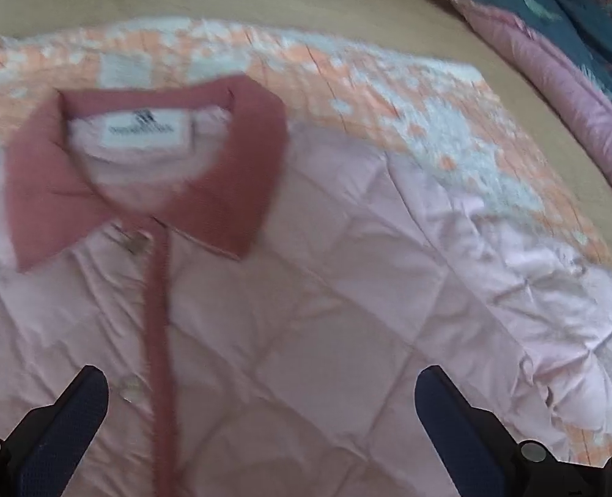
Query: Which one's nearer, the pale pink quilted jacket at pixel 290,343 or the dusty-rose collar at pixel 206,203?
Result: The pale pink quilted jacket
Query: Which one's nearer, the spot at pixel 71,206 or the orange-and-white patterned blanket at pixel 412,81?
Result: The spot at pixel 71,206
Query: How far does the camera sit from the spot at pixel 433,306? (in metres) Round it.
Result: Around 0.23 m
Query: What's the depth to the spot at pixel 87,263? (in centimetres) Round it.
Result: Around 20 cm
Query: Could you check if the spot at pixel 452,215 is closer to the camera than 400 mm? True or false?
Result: True
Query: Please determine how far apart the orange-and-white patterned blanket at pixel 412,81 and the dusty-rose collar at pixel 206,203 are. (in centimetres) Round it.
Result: Around 37 cm
